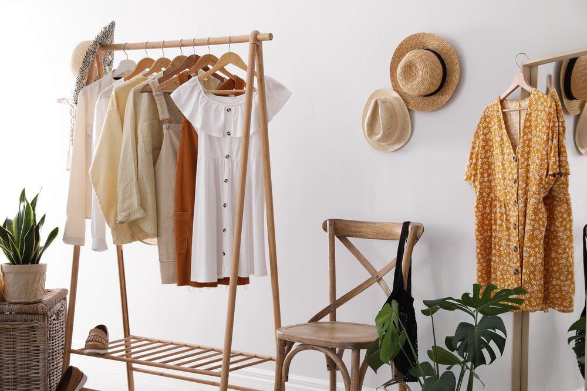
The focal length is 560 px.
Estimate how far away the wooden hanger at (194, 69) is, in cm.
232.4
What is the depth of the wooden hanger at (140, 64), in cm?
253.5
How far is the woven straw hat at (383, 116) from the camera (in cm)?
251.0
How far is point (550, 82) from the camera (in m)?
2.133
